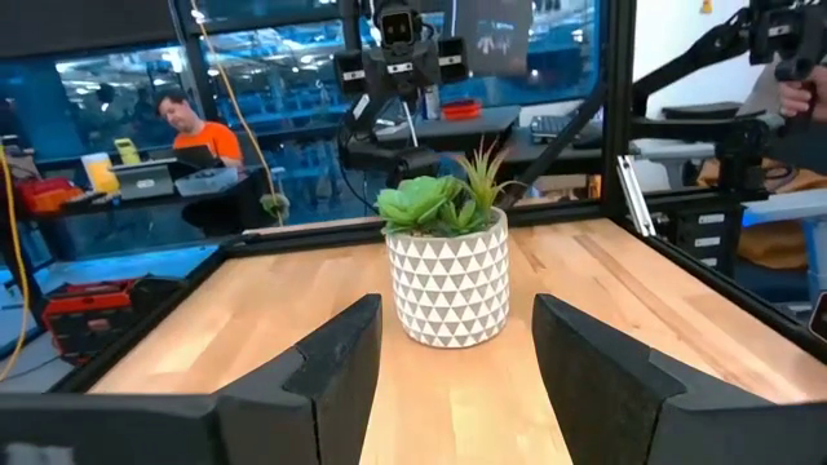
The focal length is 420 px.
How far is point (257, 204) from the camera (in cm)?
282.5
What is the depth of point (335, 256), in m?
0.772
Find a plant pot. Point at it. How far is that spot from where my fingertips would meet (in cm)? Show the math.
Where the fingertips would meet: pixel (455, 310), depth ≈ 11.0 cm
Plant pot: pixel (449, 270), depth ≈ 42.1 cm
Ahead = object depth - fingertip depth = 42.1 - 11.0 = 31.1 cm
Right of the fingertips ≈ 2.2 cm
Down from the fingertips ≈ 1.4 cm
Distance = √(ahead² + right² + down²) = √(31.1² + 2.2² + 1.4²) = 31.2 cm
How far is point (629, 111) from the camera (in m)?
0.710
